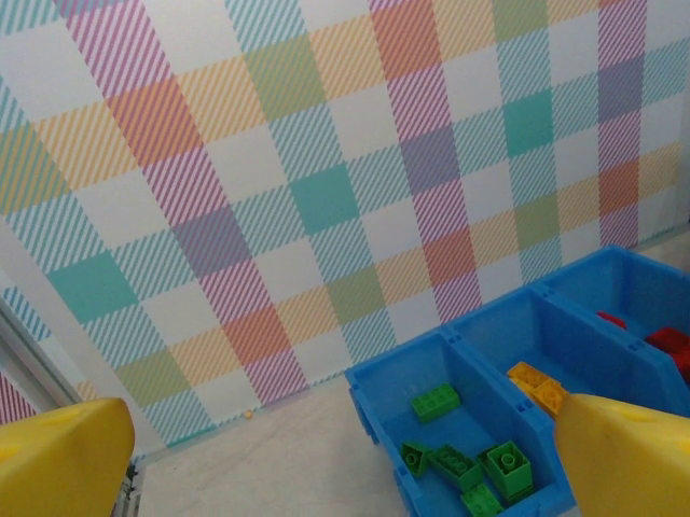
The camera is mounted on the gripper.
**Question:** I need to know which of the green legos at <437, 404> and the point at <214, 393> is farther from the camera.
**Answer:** The point at <214, 393>

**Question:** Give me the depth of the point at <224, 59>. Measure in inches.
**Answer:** 20.4 inches

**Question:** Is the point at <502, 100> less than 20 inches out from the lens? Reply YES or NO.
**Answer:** NO

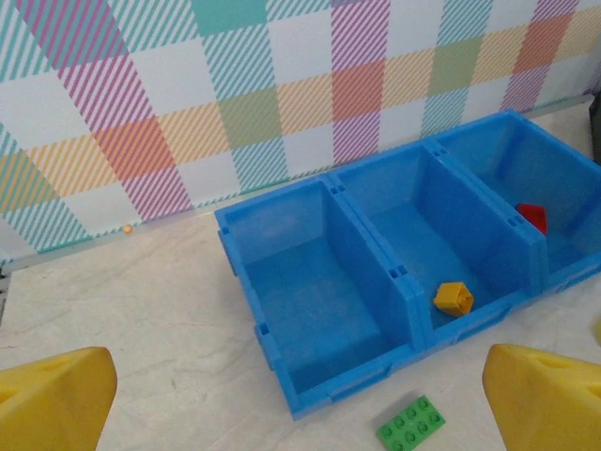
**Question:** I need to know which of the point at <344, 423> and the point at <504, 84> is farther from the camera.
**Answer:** The point at <504, 84>

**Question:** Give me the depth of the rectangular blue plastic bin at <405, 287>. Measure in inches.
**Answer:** 14.4 inches

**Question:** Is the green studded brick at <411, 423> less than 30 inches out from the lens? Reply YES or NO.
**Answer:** YES

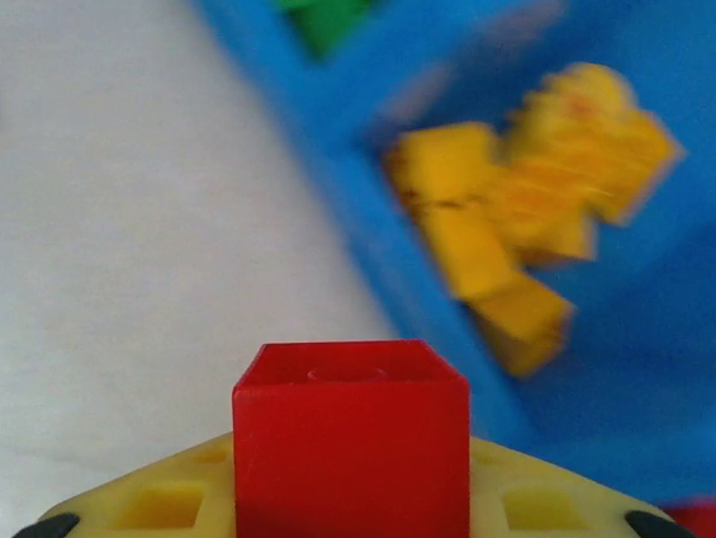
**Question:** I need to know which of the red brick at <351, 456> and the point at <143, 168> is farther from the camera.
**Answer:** The point at <143, 168>

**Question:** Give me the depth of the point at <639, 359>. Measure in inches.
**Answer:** 7.7 inches

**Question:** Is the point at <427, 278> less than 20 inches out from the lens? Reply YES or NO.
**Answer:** YES

